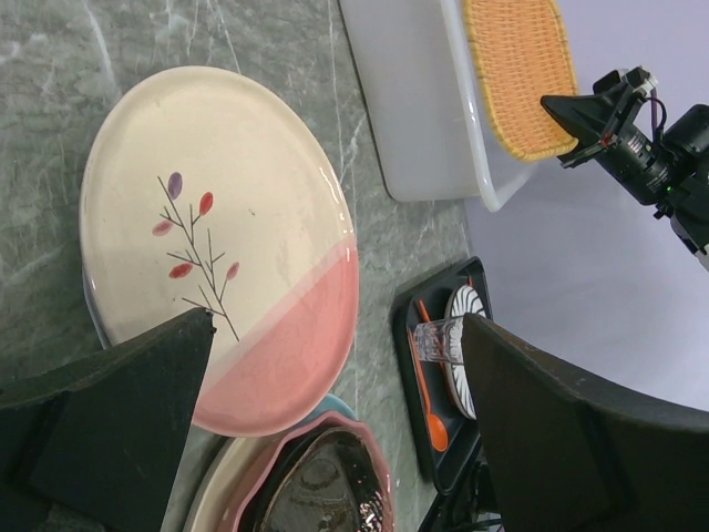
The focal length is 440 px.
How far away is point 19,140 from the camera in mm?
200

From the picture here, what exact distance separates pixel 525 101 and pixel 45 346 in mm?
486

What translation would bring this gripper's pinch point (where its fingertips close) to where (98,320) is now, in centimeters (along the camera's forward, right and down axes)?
(3.1, -10.1, 0.4)

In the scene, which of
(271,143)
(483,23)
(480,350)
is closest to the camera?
(480,350)

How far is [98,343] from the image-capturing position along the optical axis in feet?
0.72

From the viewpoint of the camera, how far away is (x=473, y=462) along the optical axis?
610mm

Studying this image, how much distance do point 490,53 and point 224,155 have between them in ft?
1.04

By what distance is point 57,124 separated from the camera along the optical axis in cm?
21.5

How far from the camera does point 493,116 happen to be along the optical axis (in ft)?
1.36

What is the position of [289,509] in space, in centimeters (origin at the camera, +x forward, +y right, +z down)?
(26.7, -3.9, 14.9)

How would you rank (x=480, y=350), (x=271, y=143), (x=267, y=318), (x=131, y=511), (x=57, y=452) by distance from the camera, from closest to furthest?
(x=57, y=452) < (x=131, y=511) < (x=480, y=350) < (x=267, y=318) < (x=271, y=143)

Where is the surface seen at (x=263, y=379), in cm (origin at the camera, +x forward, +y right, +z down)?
(24.8, -5.1, 6.3)

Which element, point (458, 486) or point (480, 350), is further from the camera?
point (458, 486)

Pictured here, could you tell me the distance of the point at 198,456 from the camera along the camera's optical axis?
0.26 metres

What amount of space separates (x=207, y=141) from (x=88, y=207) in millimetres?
83

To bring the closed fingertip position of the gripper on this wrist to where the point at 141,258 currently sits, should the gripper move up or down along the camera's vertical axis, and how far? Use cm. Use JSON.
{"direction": "up", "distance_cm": 2.2}

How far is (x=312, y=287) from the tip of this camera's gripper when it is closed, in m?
0.15

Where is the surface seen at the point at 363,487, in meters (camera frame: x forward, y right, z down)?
(0.336, 0.009, 0.170)

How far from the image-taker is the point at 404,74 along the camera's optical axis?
0.45m

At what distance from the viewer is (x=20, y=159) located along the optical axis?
19.9 cm

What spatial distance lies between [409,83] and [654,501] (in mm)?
452

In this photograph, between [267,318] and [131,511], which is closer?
[131,511]

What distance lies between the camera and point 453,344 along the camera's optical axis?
20.36 inches

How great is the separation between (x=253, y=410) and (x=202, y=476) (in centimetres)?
6.3

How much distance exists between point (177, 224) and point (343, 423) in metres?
0.20

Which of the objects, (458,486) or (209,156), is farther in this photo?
(458,486)

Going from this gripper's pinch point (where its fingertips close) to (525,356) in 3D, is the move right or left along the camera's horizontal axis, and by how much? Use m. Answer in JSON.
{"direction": "right", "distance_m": 0.046}
